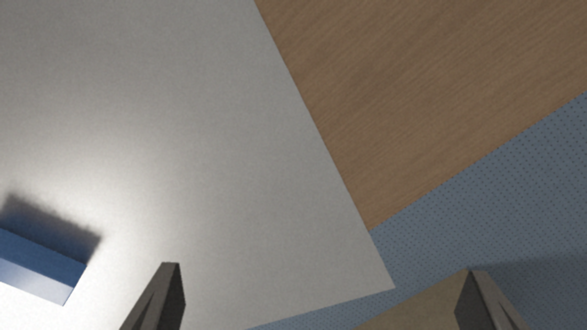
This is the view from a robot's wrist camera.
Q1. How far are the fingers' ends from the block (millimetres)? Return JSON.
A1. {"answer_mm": 346}

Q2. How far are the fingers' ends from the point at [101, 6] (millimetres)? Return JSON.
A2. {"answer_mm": 242}

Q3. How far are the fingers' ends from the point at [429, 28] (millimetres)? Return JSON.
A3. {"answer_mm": 215}

